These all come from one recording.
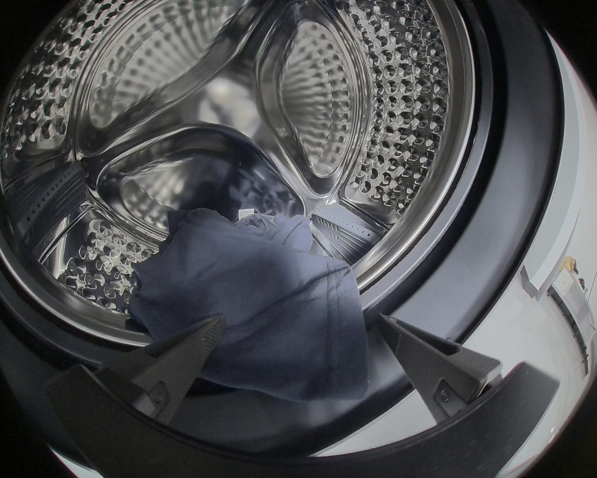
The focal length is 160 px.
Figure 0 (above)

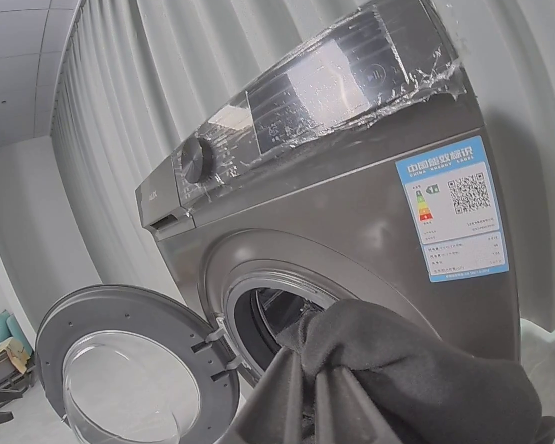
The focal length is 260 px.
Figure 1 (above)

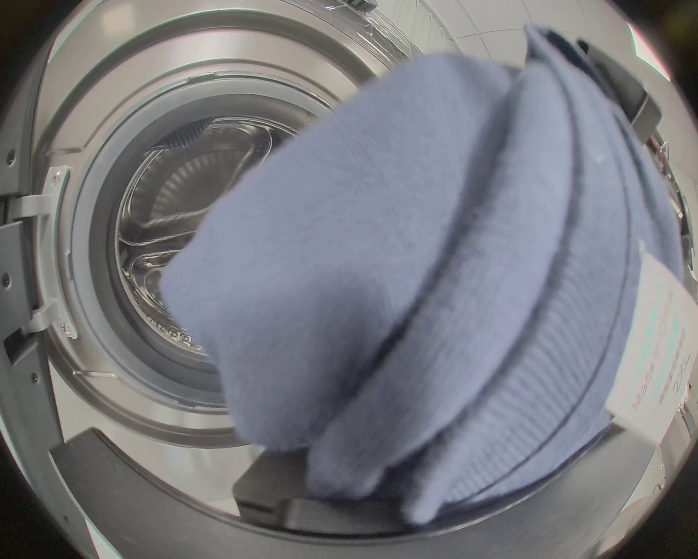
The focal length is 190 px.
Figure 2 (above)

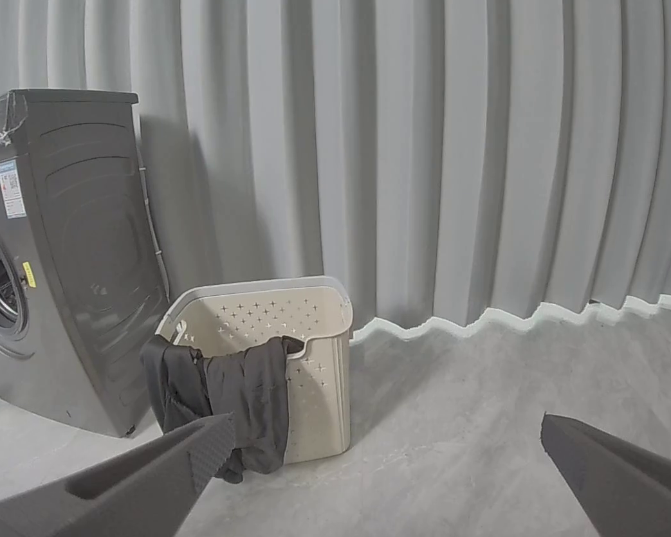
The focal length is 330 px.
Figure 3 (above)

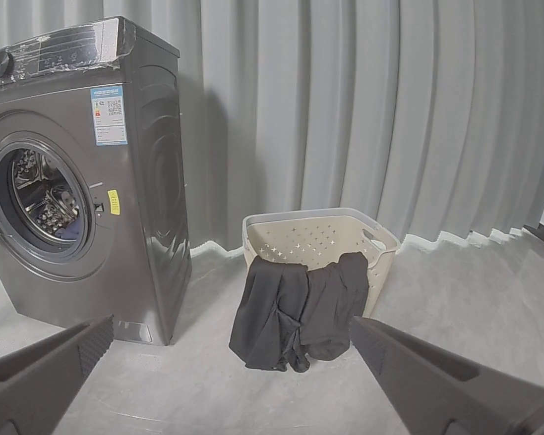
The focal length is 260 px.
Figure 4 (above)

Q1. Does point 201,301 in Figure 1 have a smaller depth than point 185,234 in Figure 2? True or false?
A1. False

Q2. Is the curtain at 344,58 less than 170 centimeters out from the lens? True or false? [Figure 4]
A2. True

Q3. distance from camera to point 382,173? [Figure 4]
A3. 108.5 centimeters

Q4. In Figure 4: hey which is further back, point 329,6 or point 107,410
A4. Point 329,6

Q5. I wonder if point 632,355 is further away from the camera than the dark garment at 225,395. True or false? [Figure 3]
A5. True

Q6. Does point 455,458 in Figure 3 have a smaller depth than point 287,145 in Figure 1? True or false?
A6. False

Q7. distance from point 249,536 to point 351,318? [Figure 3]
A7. 48.1 centimeters

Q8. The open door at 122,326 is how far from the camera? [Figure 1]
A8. 44.3 centimeters

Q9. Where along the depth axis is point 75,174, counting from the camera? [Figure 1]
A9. 260.8 centimeters

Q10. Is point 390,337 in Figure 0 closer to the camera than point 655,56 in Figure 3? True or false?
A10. True

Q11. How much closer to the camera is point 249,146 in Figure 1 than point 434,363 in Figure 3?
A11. 73.0 centimeters

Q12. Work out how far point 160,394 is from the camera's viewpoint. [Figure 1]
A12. 46.4 centimeters

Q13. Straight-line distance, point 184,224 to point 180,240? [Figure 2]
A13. 3.3 centimeters

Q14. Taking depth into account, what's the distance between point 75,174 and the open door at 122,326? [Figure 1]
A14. 308.7 centimeters

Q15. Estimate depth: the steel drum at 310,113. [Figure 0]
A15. 22.3 centimeters

